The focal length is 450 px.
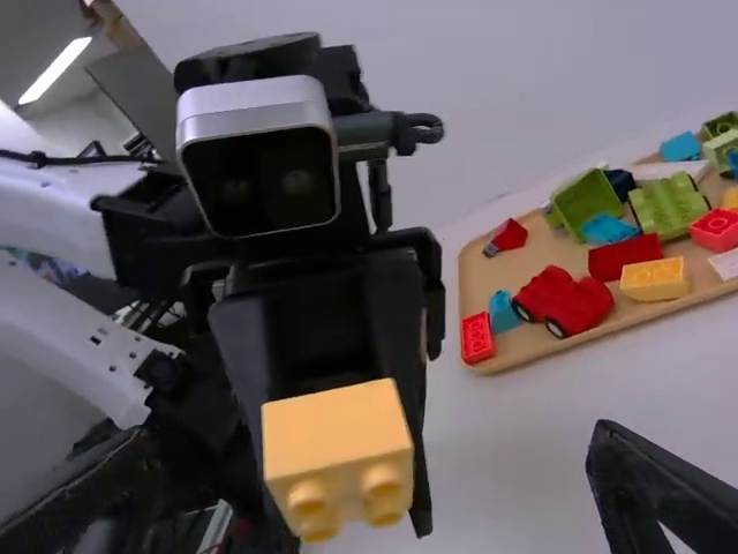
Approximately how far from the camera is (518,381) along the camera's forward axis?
429 millimetres

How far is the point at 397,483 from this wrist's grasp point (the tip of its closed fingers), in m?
0.010

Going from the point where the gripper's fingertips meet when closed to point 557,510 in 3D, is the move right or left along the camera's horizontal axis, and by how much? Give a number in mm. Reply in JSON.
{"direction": "right", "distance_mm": 132}

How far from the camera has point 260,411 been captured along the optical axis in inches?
5.06

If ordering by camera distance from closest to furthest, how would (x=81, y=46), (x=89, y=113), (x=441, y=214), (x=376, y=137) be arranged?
(x=376, y=137) < (x=441, y=214) < (x=81, y=46) < (x=89, y=113)

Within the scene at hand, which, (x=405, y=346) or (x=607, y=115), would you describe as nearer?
(x=405, y=346)

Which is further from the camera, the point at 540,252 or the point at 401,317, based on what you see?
the point at 540,252

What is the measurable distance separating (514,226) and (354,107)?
1.688 ft

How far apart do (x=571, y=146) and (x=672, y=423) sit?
0.498 metres

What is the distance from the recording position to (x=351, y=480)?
9.7 cm

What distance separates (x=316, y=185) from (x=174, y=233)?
14.3cm

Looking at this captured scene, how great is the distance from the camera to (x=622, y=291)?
40.6cm

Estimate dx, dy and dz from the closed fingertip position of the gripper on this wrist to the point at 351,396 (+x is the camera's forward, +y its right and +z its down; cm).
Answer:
(1.1, -0.5, -0.8)

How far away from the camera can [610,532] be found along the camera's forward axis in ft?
0.282

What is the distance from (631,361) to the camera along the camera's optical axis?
0.374 meters

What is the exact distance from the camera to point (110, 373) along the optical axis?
34.6 centimetres

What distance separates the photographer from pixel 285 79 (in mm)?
125

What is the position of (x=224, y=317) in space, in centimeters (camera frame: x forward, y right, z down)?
(14.7, -4.7, 1.2)

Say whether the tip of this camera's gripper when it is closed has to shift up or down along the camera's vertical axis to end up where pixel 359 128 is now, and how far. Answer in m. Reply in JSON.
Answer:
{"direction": "up", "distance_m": 0.080}

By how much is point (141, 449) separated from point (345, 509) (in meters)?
0.046

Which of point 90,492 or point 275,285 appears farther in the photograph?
point 275,285

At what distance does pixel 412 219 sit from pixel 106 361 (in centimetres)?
56.6

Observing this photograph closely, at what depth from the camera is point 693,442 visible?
0.984ft

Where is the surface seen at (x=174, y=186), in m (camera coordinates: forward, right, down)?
(0.278, -0.121, -0.059)

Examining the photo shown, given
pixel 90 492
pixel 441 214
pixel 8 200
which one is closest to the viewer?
pixel 90 492

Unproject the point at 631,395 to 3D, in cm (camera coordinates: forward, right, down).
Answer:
(35.1, 20.4, 8.8)

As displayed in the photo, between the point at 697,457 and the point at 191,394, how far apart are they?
368 mm
